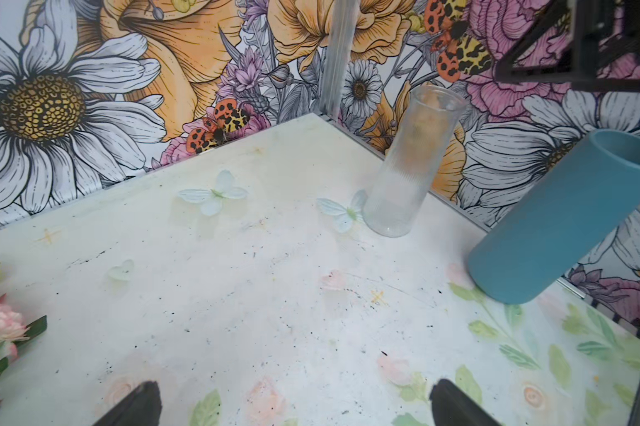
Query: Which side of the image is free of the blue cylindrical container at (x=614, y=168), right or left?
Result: left
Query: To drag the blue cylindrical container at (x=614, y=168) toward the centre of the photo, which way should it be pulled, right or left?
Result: left
